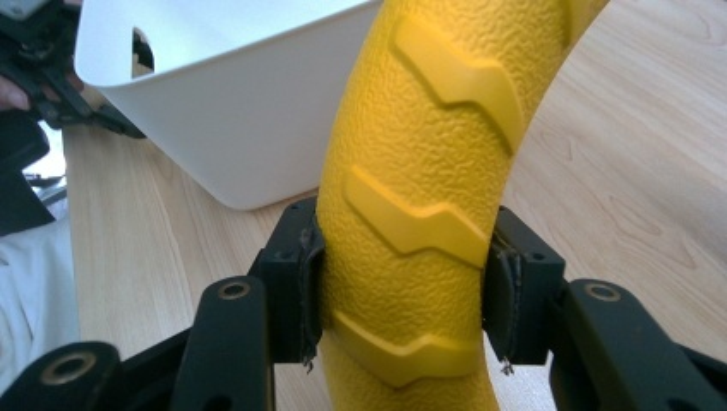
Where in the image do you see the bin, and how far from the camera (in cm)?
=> 232,110, 20.4 centimetres
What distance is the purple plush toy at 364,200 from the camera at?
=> Not in frame
